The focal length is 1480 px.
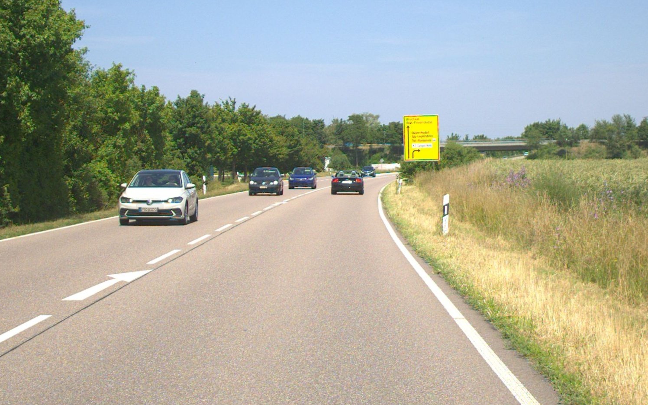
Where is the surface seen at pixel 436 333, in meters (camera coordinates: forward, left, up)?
(13.69, -1.04, -1.20)

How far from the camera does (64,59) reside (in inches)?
1552

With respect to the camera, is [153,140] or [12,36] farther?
[153,140]

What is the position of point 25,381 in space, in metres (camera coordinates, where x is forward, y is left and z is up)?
(10.41, 2.09, -1.24)

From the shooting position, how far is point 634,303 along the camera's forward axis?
18377 mm

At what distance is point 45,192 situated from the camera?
42972 mm

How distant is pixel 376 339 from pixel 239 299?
418 cm

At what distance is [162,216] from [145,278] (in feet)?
62.8

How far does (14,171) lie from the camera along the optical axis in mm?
38413

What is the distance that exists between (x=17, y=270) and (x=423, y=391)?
12.4 metres

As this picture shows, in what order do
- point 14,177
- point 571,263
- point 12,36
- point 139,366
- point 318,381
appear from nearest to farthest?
point 318,381 → point 139,366 → point 571,263 → point 12,36 → point 14,177

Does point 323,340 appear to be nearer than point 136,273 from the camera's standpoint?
Yes

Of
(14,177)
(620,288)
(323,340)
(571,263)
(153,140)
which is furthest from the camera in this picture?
(153,140)

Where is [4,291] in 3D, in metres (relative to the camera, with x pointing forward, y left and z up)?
(17.82, 3.82, -1.06)

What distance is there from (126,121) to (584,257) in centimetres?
3895

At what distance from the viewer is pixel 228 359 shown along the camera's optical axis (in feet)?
38.5

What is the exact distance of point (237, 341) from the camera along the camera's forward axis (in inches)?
507

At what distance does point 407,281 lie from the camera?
1960 cm

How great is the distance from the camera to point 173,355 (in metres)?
12.0

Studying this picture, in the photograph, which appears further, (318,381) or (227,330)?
(227,330)

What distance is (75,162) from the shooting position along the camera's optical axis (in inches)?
1921

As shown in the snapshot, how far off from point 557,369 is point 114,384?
3202 millimetres

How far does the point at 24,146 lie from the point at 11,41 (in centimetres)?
553
